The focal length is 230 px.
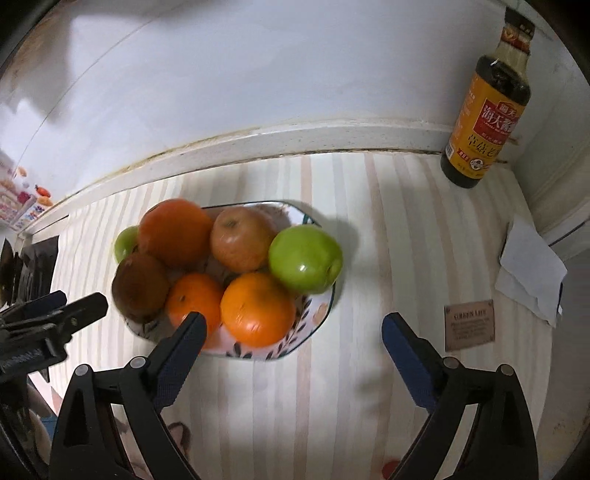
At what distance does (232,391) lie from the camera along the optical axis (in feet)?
0.642

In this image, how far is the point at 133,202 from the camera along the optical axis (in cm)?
31.2

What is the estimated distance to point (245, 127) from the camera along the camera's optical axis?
9.88 inches

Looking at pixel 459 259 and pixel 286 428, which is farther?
pixel 459 259

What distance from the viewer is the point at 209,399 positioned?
0.639 ft

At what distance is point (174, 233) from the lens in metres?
0.186

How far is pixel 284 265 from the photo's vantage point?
0.167 m

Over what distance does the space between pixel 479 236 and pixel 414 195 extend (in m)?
0.098

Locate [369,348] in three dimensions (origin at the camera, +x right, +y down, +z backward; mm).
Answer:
(71, 91, -192)

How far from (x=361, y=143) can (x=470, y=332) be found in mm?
258

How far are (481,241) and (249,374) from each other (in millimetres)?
298

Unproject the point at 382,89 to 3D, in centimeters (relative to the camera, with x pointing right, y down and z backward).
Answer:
(9.6, -17.5, -18.7)

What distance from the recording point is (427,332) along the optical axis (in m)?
0.185

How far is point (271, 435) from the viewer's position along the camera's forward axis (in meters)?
0.173

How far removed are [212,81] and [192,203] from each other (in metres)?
0.136

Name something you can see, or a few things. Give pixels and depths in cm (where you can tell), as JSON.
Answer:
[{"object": "orange", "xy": [256, 308], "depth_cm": 16.4}, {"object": "small brown label", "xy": [468, 325], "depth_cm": 17.7}, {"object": "green apple", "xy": [304, 257], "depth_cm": 16.1}, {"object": "plate", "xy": [313, 325], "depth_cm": 18.2}, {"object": "soy sauce bottle", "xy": [483, 110]}]

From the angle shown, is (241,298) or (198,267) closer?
(241,298)

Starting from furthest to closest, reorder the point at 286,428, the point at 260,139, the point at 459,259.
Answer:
the point at 260,139 > the point at 459,259 > the point at 286,428
